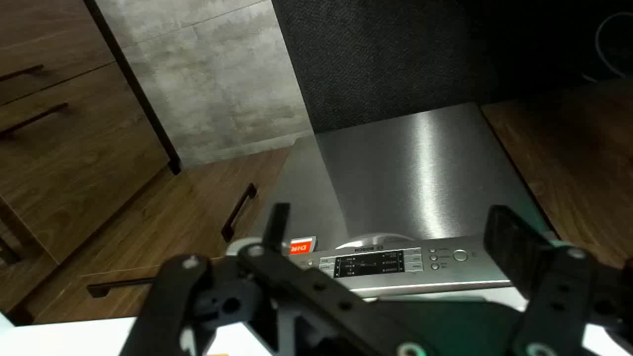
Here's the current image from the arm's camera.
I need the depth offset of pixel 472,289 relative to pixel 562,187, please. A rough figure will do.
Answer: Roughly -153 millimetres
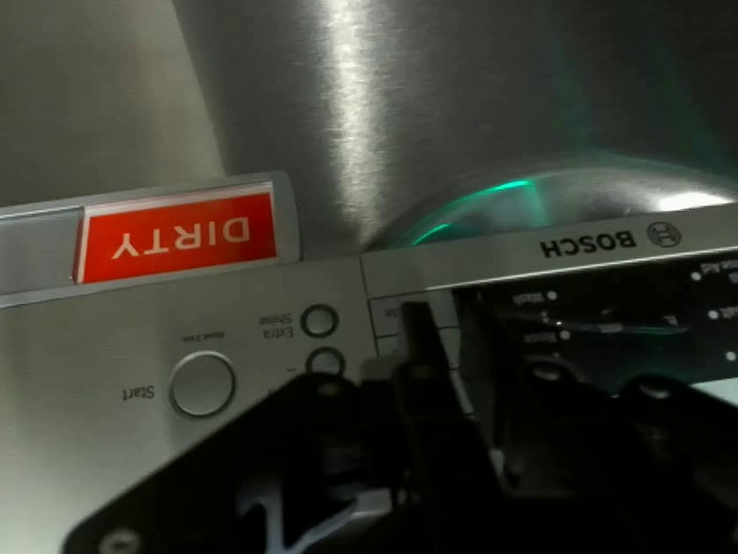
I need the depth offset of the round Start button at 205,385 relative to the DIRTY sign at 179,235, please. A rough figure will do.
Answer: Roughly -43 millimetres
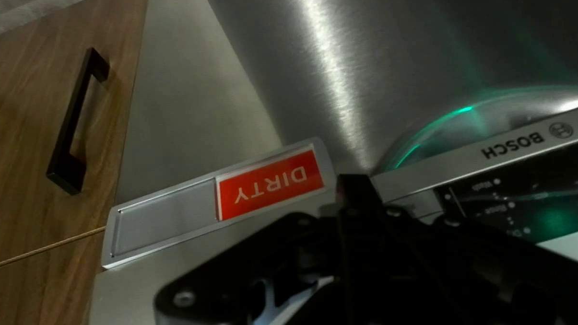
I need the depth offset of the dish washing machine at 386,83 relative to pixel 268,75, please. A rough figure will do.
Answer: Roughly -50 millimetres
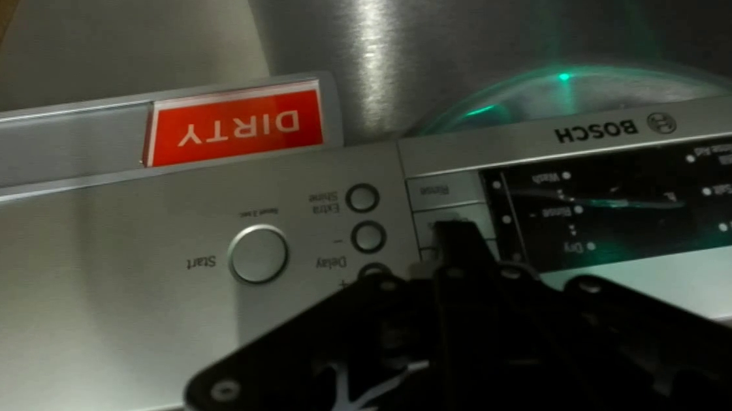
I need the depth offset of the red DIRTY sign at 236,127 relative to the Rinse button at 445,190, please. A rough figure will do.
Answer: Roughly 31 millimetres
